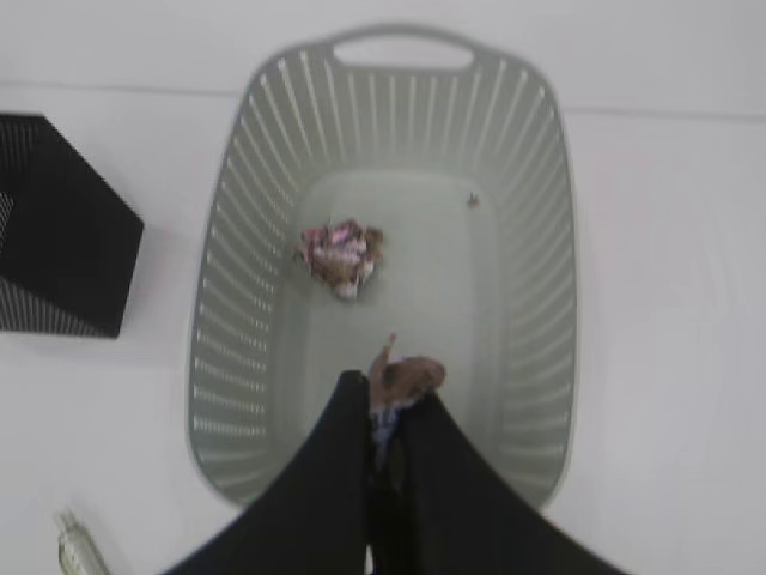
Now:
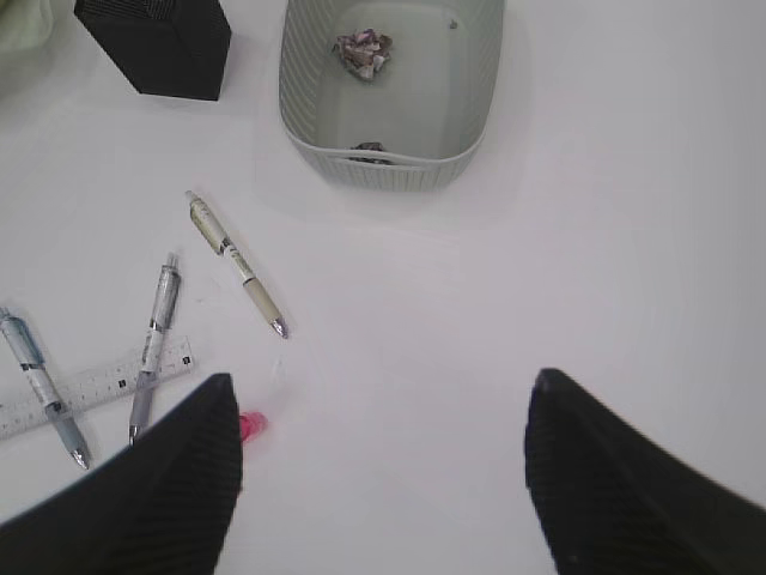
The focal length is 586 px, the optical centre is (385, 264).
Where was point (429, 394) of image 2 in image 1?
out of view
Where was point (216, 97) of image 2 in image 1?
[115, 330]
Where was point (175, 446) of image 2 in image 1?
on the gripper
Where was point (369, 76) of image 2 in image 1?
[351, 294]
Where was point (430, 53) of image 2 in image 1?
[442, 247]
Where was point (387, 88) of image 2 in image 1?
[380, 306]
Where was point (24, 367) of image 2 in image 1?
out of view
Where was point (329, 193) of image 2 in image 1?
hidden
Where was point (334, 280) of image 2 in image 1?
out of view
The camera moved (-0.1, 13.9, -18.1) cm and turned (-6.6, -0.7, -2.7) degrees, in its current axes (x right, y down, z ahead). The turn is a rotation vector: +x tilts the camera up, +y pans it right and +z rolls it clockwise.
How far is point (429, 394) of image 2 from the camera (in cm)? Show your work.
In image 1: out of view, so can't triangulate
Estimated depth ≈ 44.9 cm
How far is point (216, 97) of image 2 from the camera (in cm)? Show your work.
In image 1: (115, 330)
Lens distortion: small
Without the rotation = (115, 330) rotated by (6.6, 0.7, 2.7) degrees = (124, 250)
Parallax in y = 250 - 97 = 153 px
Pixels from centre = 250 - 264 = -14 px
Depth = (focal length × move down - pixels from centre × move ahead) / parallax = (586 × 13.9 - (-14) × (-18.1)) / 153 = (8145.4 - 253.4) / 153 = 7892 / 153 = 51.6 cm
